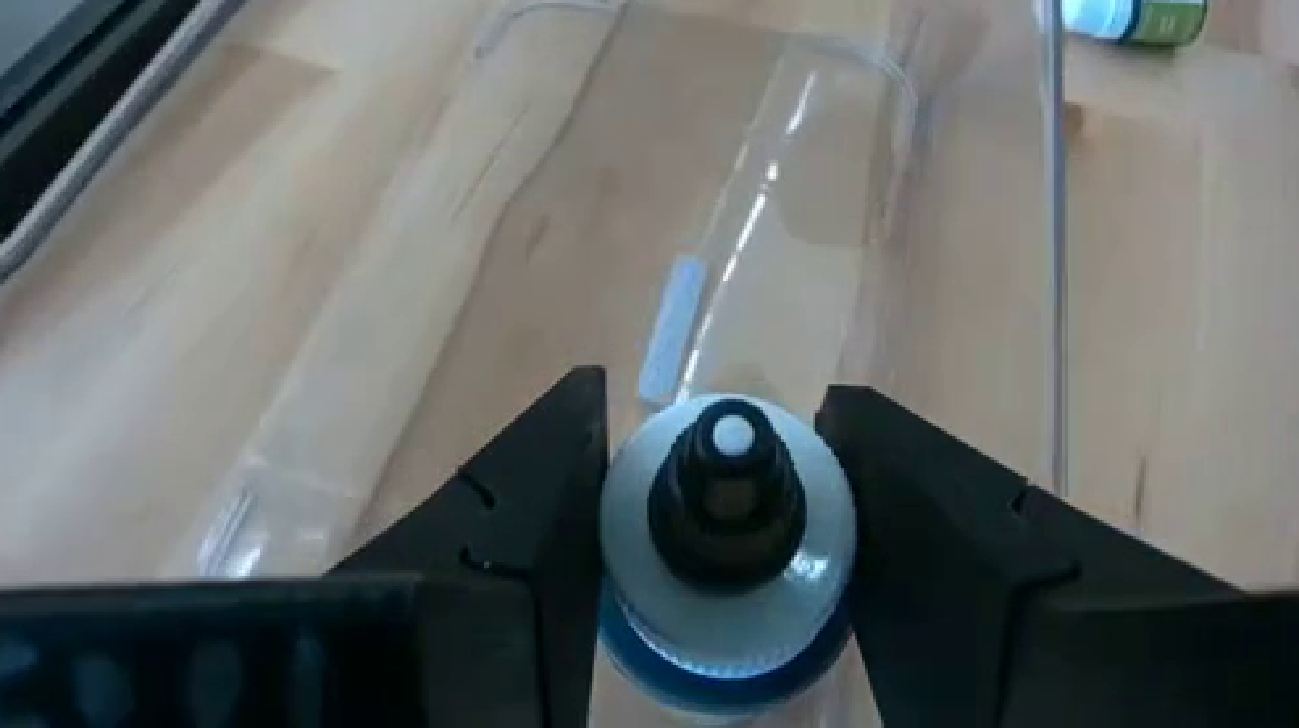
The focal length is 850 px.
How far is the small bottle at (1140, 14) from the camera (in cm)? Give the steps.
Real size ~ 4.4 cm
Edge pixels: (1063, 14), (1205, 14)
Apparent size = 1205 - 1063 = 142 px
Depth = focal length * real size / apparent size = 850 * 4.4 / 142 = 26.3 cm
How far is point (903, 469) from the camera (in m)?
0.081
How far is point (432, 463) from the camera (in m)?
0.205
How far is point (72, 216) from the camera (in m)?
0.244
